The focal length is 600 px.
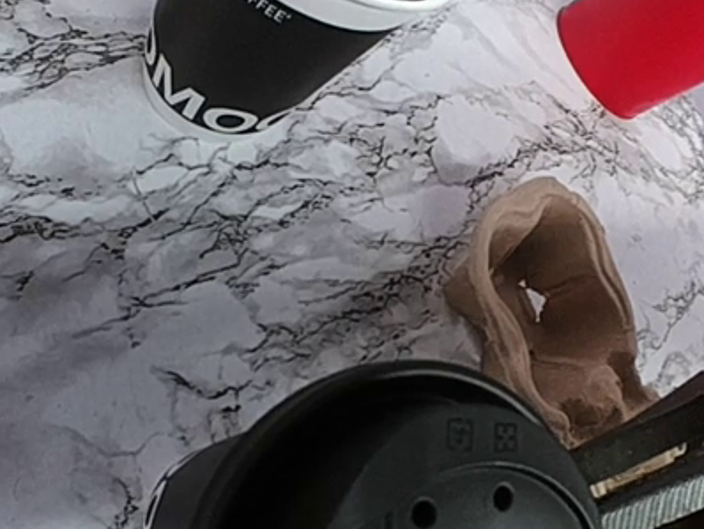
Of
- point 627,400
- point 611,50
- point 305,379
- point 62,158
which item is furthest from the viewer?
point 611,50

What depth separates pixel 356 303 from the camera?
0.246 metres

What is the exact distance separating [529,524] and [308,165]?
0.618 ft

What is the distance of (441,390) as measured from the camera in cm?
10.9

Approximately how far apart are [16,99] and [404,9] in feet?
0.472

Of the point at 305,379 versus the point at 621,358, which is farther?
the point at 621,358

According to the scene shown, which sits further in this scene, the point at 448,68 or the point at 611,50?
the point at 611,50

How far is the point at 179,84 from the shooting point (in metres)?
0.198

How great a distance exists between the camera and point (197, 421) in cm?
19.6

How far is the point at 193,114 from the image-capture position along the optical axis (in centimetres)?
20.9

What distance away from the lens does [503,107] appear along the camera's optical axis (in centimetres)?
34.3

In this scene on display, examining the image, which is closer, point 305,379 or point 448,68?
point 305,379

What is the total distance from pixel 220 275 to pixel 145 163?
0.051 meters

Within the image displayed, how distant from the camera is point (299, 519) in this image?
81 mm

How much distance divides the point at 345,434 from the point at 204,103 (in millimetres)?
146

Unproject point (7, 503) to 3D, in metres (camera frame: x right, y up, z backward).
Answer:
(-0.107, -0.072, -0.154)

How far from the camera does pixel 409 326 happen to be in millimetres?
257

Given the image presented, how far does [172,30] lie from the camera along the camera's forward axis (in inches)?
7.13

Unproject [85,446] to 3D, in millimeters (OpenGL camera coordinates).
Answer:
(-86, -57, -173)

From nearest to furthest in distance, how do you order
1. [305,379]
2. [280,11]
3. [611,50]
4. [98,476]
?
[280,11] < [98,476] < [305,379] < [611,50]

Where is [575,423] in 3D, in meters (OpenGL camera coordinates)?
(0.100, -0.069, -0.245)

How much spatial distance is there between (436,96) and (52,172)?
0.200 m
